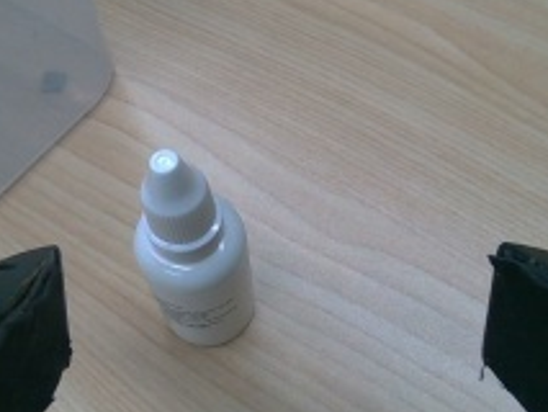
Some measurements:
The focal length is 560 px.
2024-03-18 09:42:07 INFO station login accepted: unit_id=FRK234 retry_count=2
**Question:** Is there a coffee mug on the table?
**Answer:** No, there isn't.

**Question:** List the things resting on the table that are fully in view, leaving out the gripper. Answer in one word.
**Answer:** Bottle

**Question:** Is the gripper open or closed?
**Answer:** The gripper is open.

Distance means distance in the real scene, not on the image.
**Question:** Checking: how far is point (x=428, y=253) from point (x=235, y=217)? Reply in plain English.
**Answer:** Around 8.4 cm, point to point.

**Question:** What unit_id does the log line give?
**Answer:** The unit_id in the log line is FRK234.

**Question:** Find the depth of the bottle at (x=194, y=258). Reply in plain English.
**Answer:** The depth is 13.7 cm.

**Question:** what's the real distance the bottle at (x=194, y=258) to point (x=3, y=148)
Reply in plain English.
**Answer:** Around 11.0 cm, point to point.

